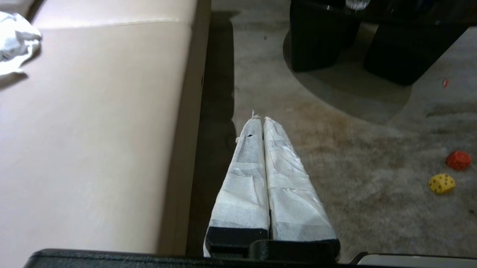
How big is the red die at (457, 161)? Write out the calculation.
Actual size ~ 7.1 cm
Endpoints: (454, 169), (463, 151)
Size in the image = sqrt((463 - 454)**2 + (169 - 151)**2) = 20 px
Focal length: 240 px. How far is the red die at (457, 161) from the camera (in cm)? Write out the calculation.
Depth = focal length * actual size / size in the image = 240 * 7.1 / 20 = 85.2 cm
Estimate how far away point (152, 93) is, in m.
0.48
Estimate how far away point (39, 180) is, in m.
0.36
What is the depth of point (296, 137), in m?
0.95
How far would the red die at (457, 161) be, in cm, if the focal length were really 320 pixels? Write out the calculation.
Depth = focal length * actual size / size in the image = 320 * 7.1 / 20 = 113.6 cm
